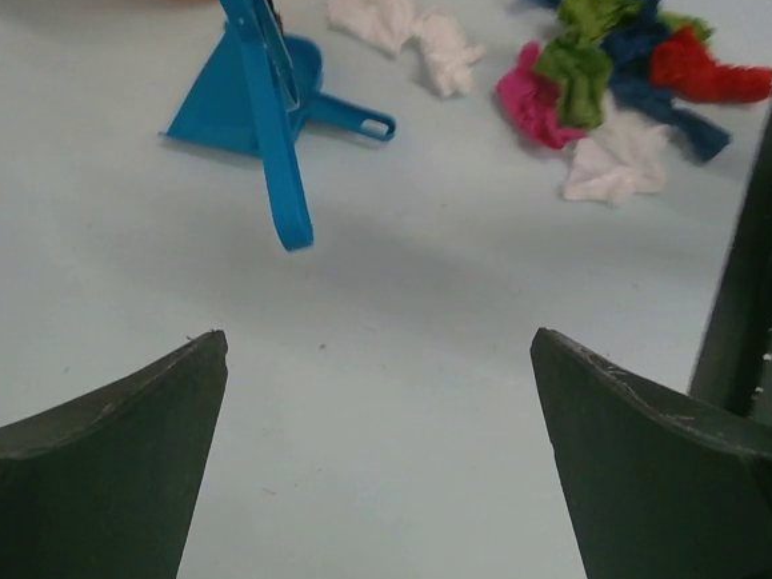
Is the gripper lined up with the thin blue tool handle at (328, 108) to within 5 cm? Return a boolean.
false
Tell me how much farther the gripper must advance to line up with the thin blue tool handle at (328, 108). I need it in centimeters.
29.2 cm
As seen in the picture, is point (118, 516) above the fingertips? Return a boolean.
false
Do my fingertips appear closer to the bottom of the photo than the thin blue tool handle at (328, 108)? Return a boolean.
true
